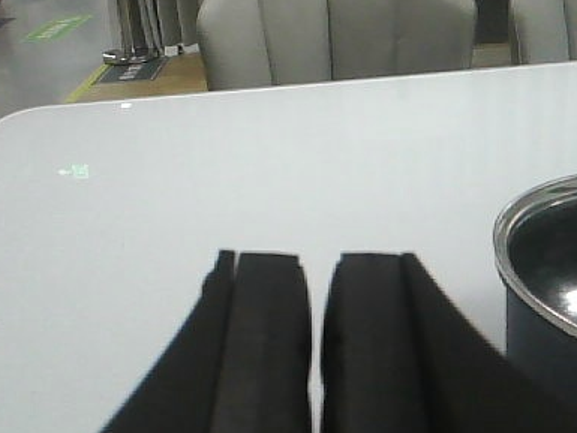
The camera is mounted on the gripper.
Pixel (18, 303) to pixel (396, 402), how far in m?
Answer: About 0.462 metres apart.
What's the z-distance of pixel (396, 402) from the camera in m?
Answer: Close to 0.087 metres.
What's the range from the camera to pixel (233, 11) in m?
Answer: The depth is 1.247 metres.
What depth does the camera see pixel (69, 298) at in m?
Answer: Around 0.507 metres.
